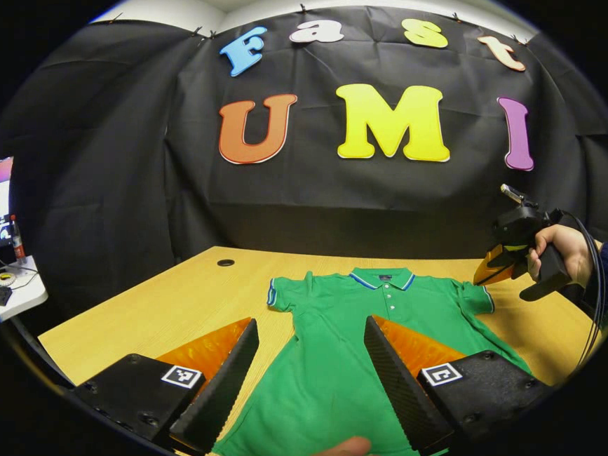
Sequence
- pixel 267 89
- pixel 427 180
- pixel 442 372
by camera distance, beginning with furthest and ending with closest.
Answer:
pixel 267 89, pixel 427 180, pixel 442 372

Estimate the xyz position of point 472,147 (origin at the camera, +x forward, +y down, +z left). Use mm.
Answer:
(493, -279, -502)

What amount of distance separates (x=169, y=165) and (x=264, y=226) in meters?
0.495

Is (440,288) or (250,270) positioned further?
(250,270)

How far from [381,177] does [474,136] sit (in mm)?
356

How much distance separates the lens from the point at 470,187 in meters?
0.525

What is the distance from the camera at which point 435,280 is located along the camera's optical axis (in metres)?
0.455

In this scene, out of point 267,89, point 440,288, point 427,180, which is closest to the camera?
point 440,288

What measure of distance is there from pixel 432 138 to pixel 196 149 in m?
0.796

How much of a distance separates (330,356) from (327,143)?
60.6 cm

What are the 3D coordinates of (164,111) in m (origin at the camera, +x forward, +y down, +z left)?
(0.671, -0.540, 0.581)

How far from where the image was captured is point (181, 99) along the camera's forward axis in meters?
0.681

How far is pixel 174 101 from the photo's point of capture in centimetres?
68.5

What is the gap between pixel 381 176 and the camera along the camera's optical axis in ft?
1.940

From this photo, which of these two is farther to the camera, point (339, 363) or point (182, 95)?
point (182, 95)

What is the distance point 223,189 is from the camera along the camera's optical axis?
2.381 feet

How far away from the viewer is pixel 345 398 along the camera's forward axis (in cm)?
18.7

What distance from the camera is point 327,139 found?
2.035ft

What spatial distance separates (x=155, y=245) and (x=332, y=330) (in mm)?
758

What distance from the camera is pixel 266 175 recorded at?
682 millimetres

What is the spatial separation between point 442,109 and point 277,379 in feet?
2.714

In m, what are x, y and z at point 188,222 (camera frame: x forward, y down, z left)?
(0.800, -0.028, 0.452)

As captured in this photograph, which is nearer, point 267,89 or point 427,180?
point 427,180
